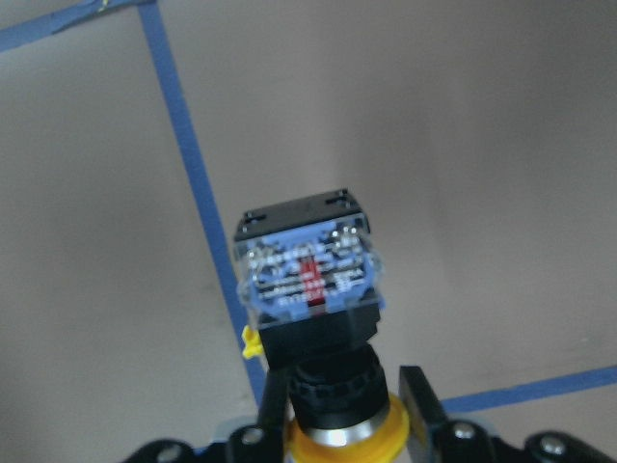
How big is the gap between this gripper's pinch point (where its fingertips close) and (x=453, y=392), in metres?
0.081

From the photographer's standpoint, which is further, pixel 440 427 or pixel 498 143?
pixel 498 143

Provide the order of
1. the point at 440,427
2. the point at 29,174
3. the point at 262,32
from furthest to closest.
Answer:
the point at 29,174, the point at 262,32, the point at 440,427

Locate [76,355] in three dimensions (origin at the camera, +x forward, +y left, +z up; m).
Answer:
(0.229, 0.120, -0.063)

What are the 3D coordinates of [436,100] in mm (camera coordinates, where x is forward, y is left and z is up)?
(191, -54, 57)

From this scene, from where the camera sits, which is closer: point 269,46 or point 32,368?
point 269,46

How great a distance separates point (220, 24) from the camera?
0.193 metres

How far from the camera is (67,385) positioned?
23.3 cm

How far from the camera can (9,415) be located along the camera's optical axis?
0.240 metres

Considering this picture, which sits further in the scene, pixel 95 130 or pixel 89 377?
pixel 89 377

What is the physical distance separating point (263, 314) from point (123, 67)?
5.79 inches

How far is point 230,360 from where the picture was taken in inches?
8.74

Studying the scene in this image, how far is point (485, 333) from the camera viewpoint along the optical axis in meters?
0.208

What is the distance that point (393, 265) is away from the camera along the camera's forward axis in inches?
8.12

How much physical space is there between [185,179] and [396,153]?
9.7 centimetres

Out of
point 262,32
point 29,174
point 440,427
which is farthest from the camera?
point 29,174

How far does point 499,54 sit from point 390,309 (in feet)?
0.393

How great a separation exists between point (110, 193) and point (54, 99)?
0.161 ft

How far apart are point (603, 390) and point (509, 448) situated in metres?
0.130

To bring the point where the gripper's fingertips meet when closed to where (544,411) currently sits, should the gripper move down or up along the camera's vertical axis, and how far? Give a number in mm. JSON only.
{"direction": "down", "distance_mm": 27}

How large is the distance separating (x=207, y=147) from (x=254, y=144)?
0.022m

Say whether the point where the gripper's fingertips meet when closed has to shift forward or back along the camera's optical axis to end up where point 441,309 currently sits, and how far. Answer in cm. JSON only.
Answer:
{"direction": "forward", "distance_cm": 4.8}

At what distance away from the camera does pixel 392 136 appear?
7.70 inches

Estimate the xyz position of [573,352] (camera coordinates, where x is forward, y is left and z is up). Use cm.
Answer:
(20.6, -12.2, -5.5)

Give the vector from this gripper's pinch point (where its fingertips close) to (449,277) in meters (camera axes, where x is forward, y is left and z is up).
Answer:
(0.045, -0.052, 0.038)

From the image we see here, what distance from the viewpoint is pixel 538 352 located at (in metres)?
0.208

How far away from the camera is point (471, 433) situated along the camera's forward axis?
0.363 ft
